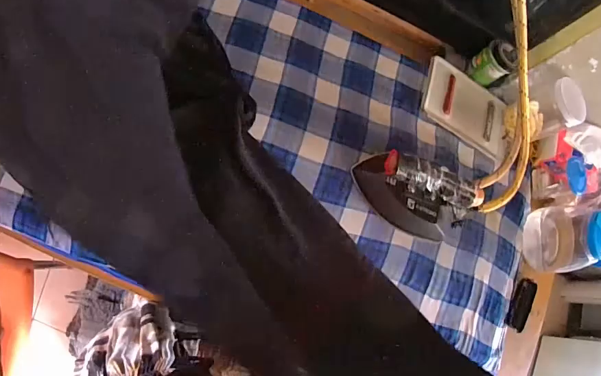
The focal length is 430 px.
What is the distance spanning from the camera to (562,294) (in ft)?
5.933

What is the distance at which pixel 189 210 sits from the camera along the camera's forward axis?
1.785ft

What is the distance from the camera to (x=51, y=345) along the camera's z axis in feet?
3.229

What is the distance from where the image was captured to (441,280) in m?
0.711

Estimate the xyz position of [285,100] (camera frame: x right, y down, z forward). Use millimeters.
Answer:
(-21, -139, 670)

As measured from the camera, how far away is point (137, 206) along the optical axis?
529 millimetres

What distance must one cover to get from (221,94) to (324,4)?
0.306 meters

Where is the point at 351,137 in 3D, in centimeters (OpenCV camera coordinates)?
(8.6, -8.2, 69.9)

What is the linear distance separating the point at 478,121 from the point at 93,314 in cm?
114.0

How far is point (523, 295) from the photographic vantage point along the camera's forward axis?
2.560 feet

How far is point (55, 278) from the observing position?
1.132 meters

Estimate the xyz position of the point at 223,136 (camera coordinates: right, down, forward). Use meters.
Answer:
(-0.107, -0.073, 0.585)

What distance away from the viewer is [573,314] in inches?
69.64

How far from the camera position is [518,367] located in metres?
0.760
